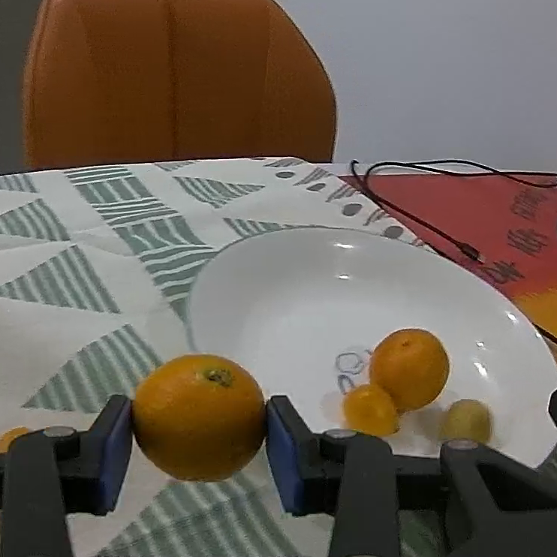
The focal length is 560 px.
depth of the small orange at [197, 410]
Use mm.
135 mm.

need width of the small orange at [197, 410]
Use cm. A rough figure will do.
3 cm.

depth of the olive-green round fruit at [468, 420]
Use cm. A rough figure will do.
24 cm.

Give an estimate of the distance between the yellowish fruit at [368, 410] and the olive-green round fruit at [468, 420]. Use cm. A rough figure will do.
5 cm.

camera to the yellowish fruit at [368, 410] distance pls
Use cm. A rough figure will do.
25 cm.

